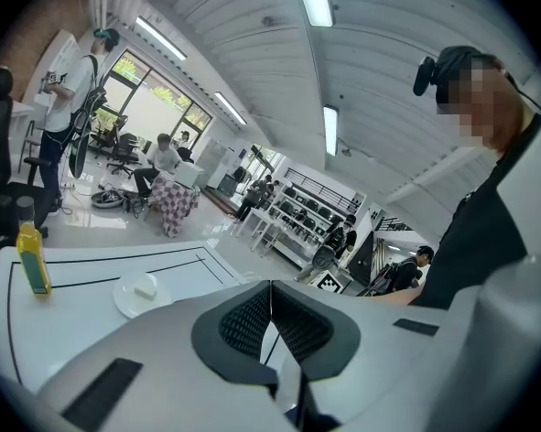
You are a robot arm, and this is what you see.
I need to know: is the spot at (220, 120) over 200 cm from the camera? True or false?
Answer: true
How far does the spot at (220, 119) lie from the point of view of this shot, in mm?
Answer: approx. 4299 mm
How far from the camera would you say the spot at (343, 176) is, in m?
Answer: approx. 3.764 m
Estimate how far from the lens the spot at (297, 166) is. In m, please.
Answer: approx. 5.040 m
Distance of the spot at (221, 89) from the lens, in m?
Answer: approx. 2.778 m
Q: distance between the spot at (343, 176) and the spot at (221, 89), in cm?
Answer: approx. 420.3 cm
